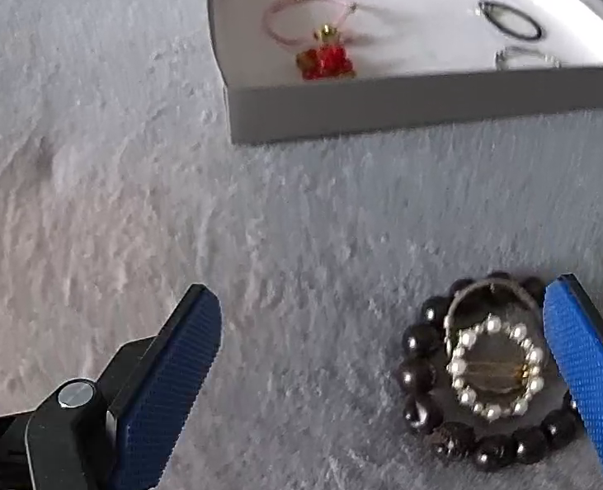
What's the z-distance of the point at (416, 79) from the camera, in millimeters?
235 mm.
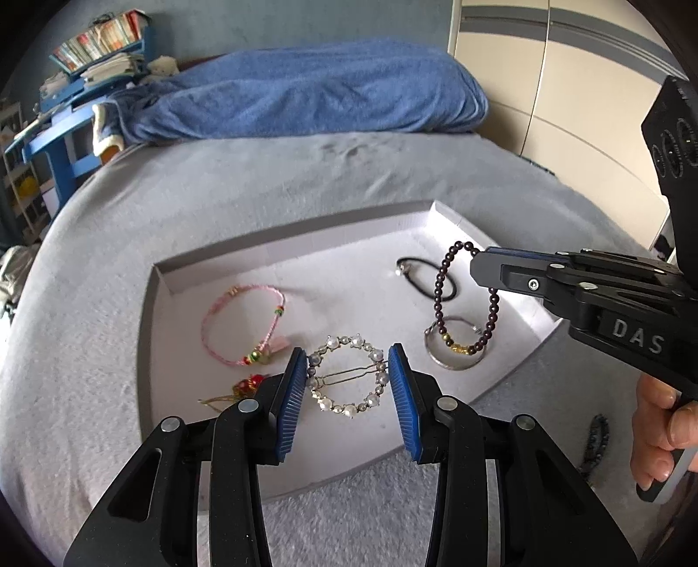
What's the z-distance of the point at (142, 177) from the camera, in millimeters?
415 mm.
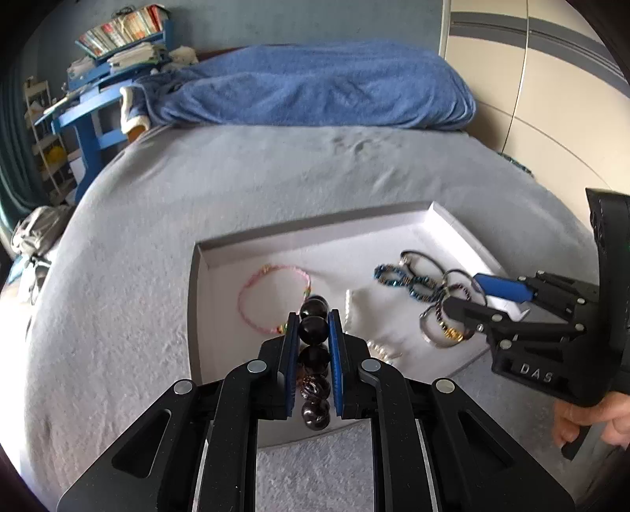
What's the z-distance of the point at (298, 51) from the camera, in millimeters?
737 mm.
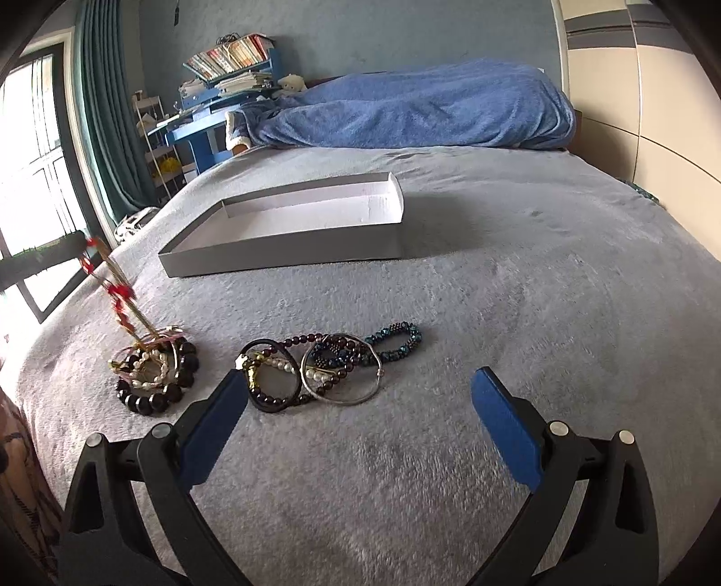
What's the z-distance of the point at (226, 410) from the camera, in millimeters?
88 mm.
